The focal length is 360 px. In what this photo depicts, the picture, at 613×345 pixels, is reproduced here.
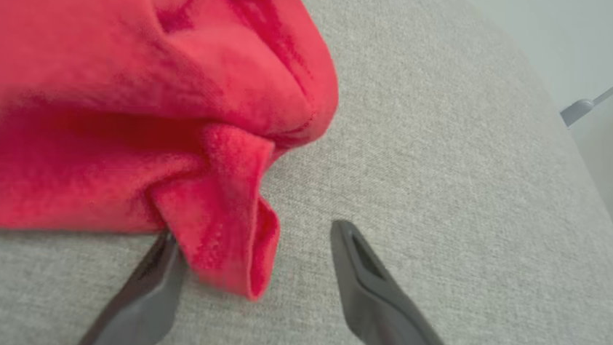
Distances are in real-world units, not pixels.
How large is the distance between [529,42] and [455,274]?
0.731 meters

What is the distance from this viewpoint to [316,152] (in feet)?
0.479

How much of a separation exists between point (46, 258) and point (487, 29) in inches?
15.20

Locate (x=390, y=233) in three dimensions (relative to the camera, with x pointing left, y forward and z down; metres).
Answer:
(-0.032, 0.145, 0.024)

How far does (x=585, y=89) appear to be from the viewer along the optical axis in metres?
0.822

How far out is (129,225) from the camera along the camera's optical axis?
9.1cm

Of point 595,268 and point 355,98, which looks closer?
point 355,98

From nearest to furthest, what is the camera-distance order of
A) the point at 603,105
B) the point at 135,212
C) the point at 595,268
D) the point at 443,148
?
the point at 135,212 < the point at 443,148 < the point at 595,268 < the point at 603,105

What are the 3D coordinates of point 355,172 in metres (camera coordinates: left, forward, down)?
(-0.019, 0.152, 0.000)

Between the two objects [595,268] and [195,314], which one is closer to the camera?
[195,314]

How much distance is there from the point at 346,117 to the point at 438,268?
7.3 centimetres

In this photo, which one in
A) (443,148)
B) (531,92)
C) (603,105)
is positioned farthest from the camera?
(603,105)

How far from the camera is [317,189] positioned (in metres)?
0.137

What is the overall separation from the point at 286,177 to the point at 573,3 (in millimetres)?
761

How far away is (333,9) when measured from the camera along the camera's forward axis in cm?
21.4

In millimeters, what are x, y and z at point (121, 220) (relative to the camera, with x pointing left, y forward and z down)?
(49, 89, 13)

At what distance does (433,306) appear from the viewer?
137mm

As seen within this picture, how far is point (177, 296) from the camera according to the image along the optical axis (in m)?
0.084

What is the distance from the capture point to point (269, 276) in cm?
10.4

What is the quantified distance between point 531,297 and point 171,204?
6.44 inches

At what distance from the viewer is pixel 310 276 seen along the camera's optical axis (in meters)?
0.117

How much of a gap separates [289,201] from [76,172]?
0.226ft

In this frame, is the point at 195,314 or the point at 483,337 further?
the point at 483,337
